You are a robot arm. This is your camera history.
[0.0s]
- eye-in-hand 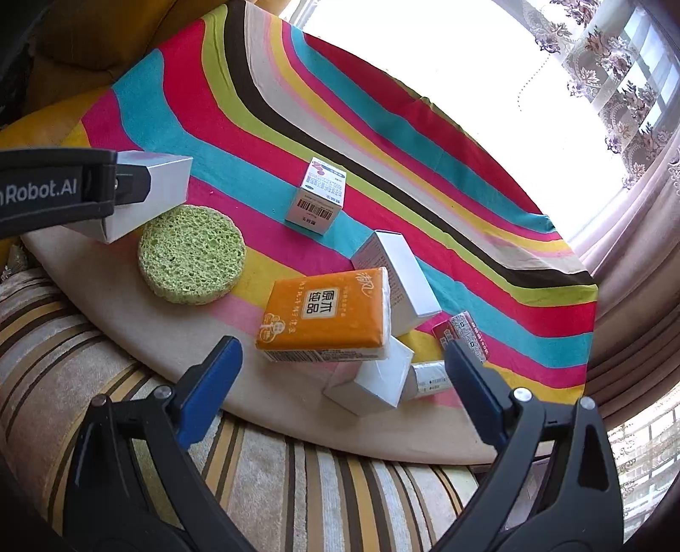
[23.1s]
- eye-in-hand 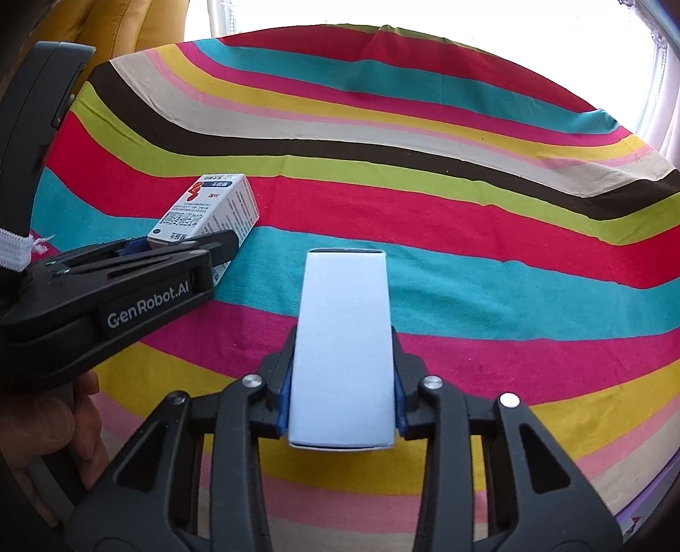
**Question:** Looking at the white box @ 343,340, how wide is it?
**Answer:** ~0.034 meters

